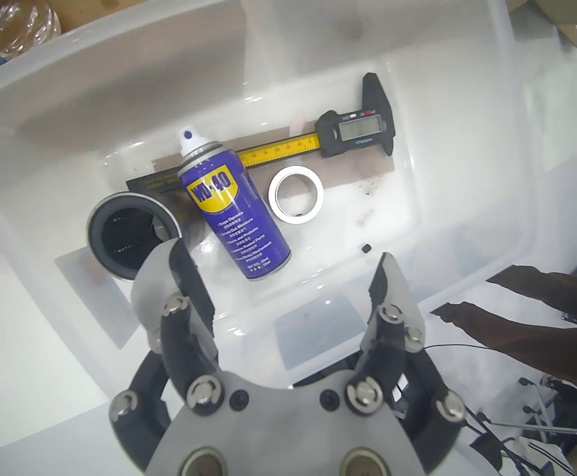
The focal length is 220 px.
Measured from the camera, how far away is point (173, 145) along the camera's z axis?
17.0 centimetres

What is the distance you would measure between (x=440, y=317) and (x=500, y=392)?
3.765ft

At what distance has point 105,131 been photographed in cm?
15.7

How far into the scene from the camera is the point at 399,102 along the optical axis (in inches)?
8.01

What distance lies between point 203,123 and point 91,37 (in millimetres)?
98

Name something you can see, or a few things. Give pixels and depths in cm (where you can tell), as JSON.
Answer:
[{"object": "blue spray can", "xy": [231, 211], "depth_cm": 13.2}, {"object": "metal ring", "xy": [295, 194]}, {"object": "caliper", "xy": [360, 127], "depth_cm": 18.3}, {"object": "black tube", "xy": [129, 235], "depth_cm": 13.3}]

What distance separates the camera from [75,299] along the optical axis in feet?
0.364

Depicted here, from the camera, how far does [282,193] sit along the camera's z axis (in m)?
0.196

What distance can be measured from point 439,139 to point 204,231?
0.257 m

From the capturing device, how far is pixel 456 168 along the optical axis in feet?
0.760

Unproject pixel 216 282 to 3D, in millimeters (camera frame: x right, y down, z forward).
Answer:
(-64, 32, 200)

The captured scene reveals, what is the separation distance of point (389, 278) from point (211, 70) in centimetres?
20.0

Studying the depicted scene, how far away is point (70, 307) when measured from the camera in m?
0.107

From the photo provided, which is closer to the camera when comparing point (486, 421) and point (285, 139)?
point (285, 139)

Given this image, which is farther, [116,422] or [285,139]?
[285,139]

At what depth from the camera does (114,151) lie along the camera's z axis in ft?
0.529

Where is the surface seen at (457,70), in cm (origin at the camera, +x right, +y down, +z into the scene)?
(18.3, -18.9, 20.9)

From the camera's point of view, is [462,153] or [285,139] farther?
[462,153]
